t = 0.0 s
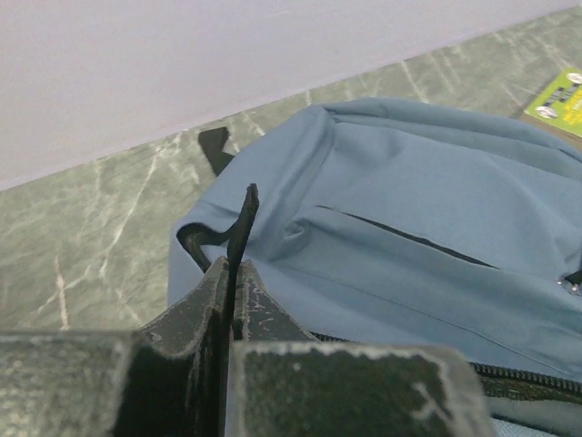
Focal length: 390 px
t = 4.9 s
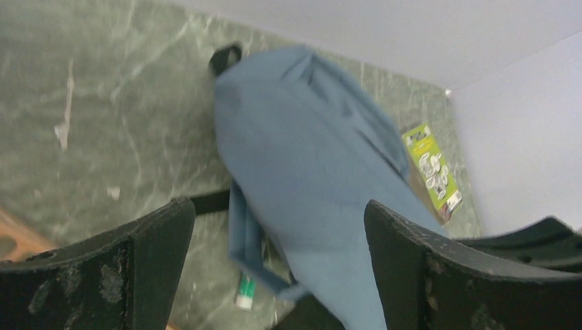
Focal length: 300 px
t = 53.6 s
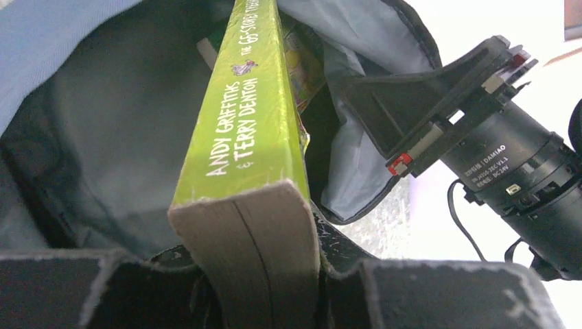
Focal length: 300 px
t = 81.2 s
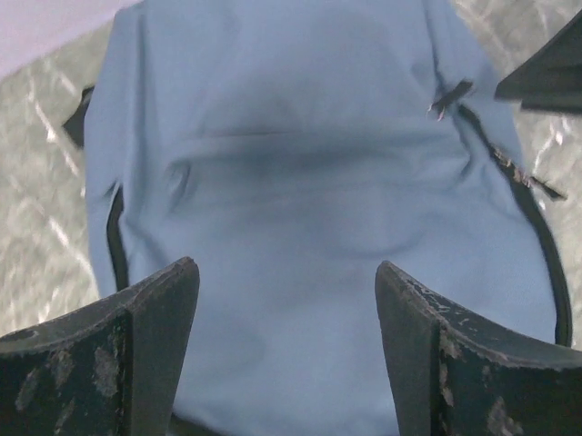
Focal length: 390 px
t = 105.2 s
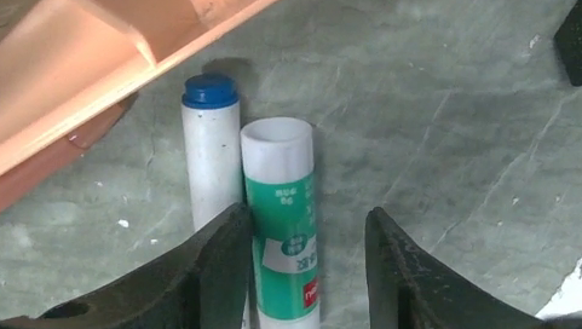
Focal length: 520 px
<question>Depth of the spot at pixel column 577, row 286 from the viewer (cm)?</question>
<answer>17.4 cm.</answer>
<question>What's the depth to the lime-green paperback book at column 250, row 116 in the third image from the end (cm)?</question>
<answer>6.4 cm.</answer>
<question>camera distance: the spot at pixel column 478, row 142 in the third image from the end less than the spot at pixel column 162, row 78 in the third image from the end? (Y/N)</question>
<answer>Y.</answer>
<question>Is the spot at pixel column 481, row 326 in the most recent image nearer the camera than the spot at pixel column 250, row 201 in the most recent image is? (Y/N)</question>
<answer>Y.</answer>
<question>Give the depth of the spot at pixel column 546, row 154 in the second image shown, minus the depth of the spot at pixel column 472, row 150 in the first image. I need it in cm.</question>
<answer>30.5 cm.</answer>
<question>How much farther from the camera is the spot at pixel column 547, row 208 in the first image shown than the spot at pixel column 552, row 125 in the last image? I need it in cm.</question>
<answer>18.2 cm.</answer>
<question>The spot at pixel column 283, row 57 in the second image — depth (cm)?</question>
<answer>41.4 cm.</answer>
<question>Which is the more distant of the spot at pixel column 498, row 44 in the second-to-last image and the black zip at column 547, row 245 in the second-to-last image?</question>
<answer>The spot at pixel column 498, row 44 in the second-to-last image.</answer>
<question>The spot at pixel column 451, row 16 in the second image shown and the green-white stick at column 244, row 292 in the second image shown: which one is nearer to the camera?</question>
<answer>The green-white stick at column 244, row 292 in the second image shown.</answer>
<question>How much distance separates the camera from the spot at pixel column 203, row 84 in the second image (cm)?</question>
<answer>40.8 cm.</answer>
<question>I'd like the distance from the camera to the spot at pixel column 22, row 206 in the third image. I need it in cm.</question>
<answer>21.3 cm.</answer>
